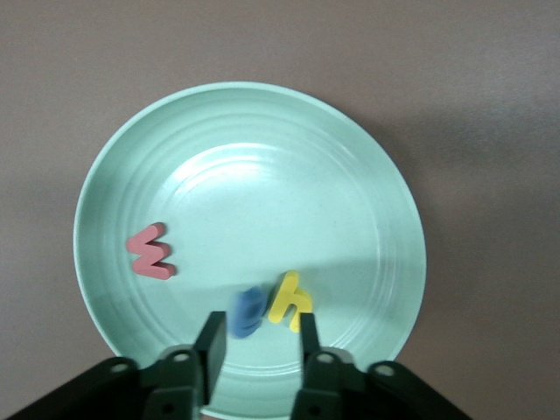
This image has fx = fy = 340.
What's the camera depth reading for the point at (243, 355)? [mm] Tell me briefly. The camera is 221 millimetres from the point at (243, 355).
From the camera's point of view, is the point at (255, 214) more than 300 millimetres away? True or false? False
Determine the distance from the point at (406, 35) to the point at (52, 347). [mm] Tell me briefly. It's about 313 millimetres.
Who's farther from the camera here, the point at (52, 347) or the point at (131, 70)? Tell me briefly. I think the point at (52, 347).
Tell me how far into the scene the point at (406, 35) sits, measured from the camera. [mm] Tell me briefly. Maybe 179 millimetres.
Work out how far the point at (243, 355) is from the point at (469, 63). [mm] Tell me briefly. Somewhere around 217 millimetres.
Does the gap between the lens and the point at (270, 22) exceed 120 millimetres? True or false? True
